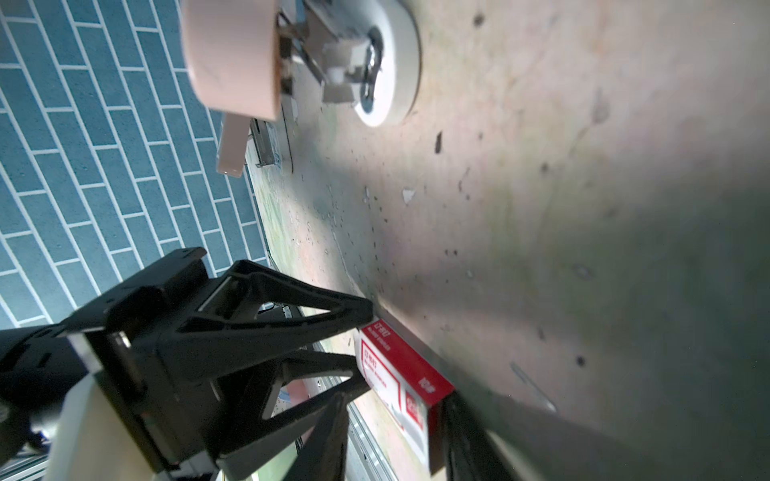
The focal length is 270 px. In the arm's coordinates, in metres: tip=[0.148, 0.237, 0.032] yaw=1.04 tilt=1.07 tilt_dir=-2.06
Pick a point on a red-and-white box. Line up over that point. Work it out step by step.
Red-and-white box: at (410, 386)
Spot straight below the gripper: (403, 398)
Offset right in the image ≈ 0.003 m
Offset up in the image ≈ 0.009 m
Image right, in the arm's axes = (cos(yaw), sin(yaw)) = (cos(1.04), sin(1.04)) = (0.506, 0.862)
Image up, in the arm's axes = (-sin(yaw), cos(yaw)) = (-0.862, 0.506)
Move = offset right × image right + offset up × image up = 0.003 × (0.506, 0.862) + 0.009 × (-0.862, 0.506) = (-0.006, 0.007) m
New position = tip + move = (0.148, 0.237) + (-0.006, 0.007) = (0.142, 0.244) m
Distance to move = √((-0.006)² + 0.007²) = 0.009 m
Lined up already (within 0.02 m)? 0.009 < 0.02, so yes
